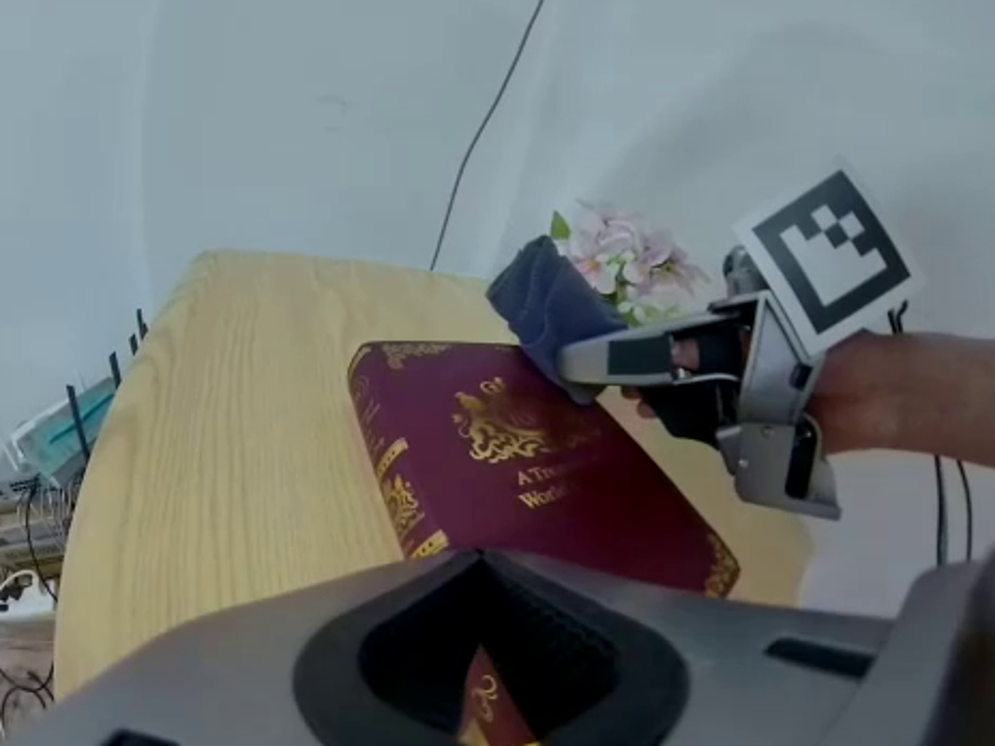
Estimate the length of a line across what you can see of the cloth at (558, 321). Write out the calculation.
True size ≈ 6.0 cm
Endpoints: (526, 352), (595, 287)
Apparent size = sqrt((595 - 526)^2 + (352 - 287)^2) = 95 px
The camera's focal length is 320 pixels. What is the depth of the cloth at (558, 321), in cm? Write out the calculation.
Distance = focal length * true size / apparent size = 320 * 6.0 / 95 = 20.2 cm
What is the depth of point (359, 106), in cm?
41.6
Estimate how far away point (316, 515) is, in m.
0.15
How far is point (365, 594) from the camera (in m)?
0.07
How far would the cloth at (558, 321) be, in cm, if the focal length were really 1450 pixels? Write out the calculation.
Distance = focal length * true size / apparent size = 1450 * 6.0 / 95 = 91.6 cm
